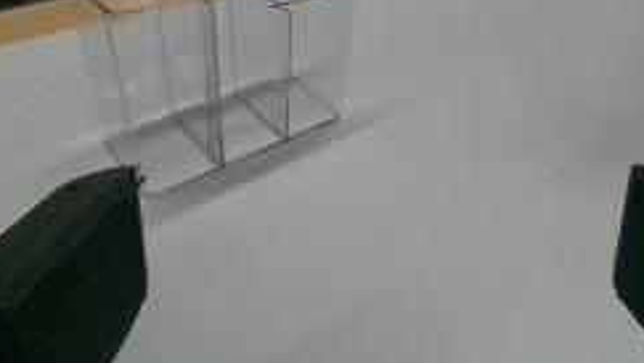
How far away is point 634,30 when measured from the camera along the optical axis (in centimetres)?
45.9

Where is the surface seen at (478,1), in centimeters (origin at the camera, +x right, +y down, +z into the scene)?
(13.2, -15.3, 48.0)

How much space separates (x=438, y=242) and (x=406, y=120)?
97 millimetres

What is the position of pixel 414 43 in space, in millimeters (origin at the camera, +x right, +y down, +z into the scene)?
(68, -101, 418)

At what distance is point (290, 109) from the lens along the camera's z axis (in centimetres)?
30.9

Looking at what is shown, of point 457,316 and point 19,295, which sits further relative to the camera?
point 457,316

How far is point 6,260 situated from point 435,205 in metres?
0.247

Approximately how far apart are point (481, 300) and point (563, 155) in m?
0.126

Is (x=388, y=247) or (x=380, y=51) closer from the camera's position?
(x=388, y=247)

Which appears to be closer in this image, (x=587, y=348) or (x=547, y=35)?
(x=587, y=348)

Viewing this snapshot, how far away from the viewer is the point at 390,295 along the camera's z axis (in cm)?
25.1

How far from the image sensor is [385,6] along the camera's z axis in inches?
18.10

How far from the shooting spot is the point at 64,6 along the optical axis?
459mm

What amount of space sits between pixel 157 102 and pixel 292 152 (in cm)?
8.8

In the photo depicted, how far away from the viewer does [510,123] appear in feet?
1.155

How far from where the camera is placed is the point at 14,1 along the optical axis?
5.525 ft

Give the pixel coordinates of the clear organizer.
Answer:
(215,59)

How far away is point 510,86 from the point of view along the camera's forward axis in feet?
1.258
